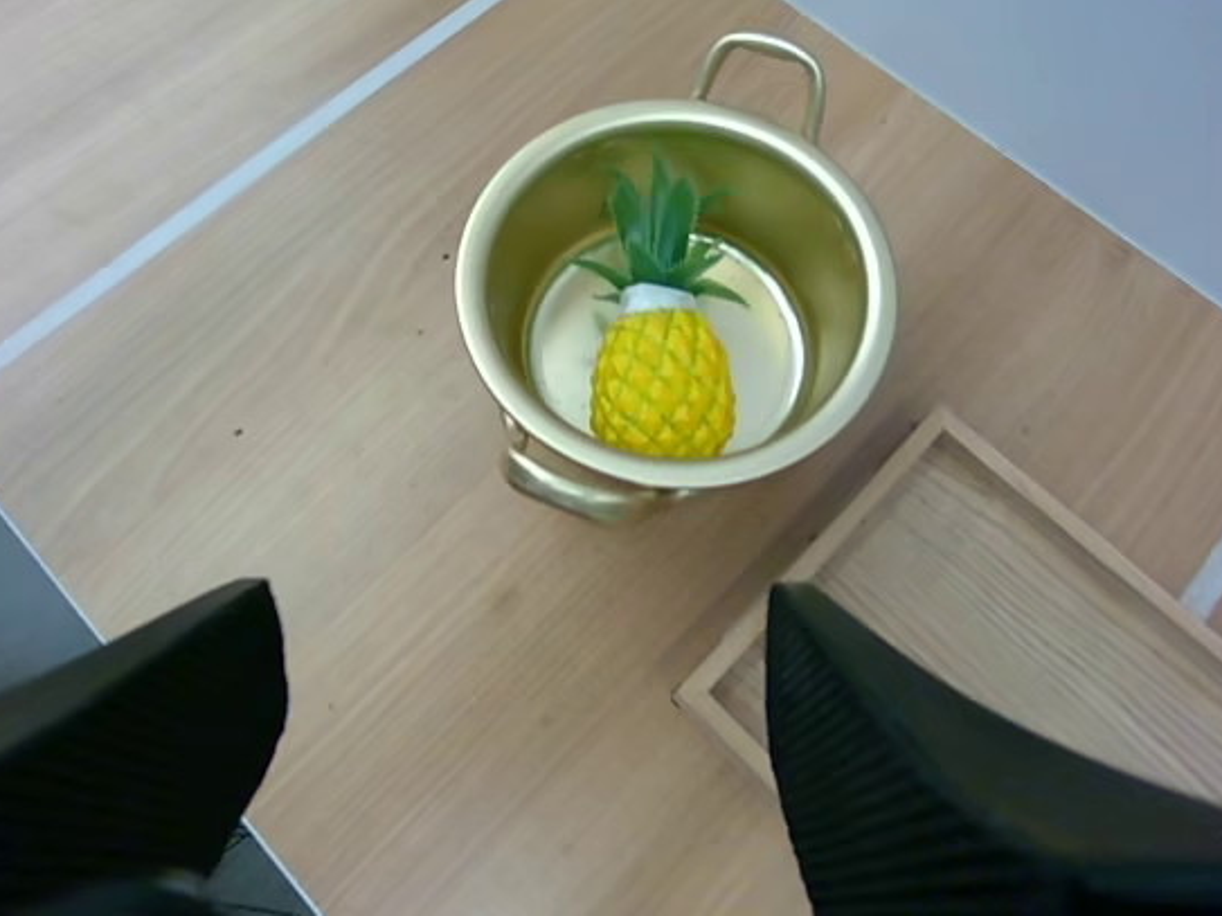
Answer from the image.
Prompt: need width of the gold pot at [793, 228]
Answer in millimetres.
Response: approximately 163 millimetres

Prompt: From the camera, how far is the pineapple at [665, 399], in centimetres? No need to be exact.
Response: approximately 33 centimetres

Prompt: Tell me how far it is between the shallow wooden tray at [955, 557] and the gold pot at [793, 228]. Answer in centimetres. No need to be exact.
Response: approximately 15 centimetres

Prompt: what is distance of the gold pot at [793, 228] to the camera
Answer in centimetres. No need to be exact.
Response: approximately 38 centimetres

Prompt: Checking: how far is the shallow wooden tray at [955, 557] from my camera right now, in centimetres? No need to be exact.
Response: approximately 35 centimetres

